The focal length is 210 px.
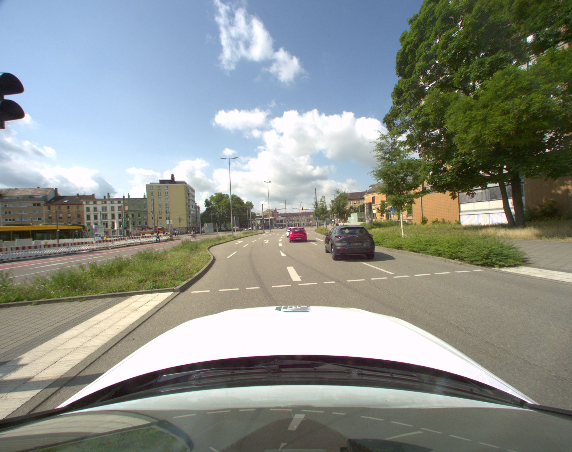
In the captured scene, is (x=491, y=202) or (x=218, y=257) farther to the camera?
(x=491, y=202)

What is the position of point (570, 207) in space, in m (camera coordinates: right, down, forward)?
(24.48, -1.47, 18.68)

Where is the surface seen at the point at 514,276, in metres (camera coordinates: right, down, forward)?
(5.93, 1.36, 5.66)

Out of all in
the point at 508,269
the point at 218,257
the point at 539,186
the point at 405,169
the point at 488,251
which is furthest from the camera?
the point at 539,186

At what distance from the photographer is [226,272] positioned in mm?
7438

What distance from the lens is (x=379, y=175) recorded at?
38.8ft

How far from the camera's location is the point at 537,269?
6.02 meters

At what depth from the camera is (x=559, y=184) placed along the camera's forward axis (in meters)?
19.2

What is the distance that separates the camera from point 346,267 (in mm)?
7796

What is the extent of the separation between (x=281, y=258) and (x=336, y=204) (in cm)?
1403

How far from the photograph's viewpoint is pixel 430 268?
694 centimetres

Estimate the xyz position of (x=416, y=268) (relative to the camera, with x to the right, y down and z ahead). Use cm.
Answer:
(423, 143, 717)

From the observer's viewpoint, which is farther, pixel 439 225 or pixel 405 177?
pixel 439 225

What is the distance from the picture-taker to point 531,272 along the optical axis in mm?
5885

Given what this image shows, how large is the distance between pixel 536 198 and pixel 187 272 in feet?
100

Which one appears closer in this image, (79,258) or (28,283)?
(28,283)

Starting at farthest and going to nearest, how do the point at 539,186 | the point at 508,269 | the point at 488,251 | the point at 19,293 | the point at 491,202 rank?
the point at 491,202 > the point at 539,186 > the point at 488,251 > the point at 508,269 > the point at 19,293

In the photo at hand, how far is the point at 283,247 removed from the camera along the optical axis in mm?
15793

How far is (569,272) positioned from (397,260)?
428 centimetres

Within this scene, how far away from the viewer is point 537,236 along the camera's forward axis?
11224mm

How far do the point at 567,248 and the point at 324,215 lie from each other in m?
26.8

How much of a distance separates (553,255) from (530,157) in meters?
5.40

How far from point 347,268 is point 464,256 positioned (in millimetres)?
4545
